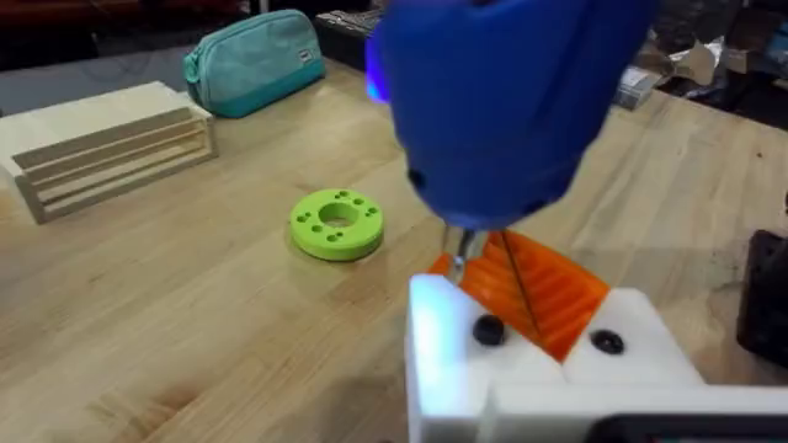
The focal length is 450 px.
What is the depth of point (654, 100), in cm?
80.4
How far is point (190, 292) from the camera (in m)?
0.360
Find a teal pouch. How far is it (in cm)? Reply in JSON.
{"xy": [253, 62], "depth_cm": 59.0}
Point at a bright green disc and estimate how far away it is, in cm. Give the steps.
Pixel: (337, 215)
Edges: (291, 225), (382, 225)
Size in pixels = 382 − 291 = 91 px
Physical size ≈ 8.3 cm
Distance from the camera = focal length × physical size ÷ size in pixels = 450 × 8.3 ÷ 91 = 41.0 cm
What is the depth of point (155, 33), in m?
1.452
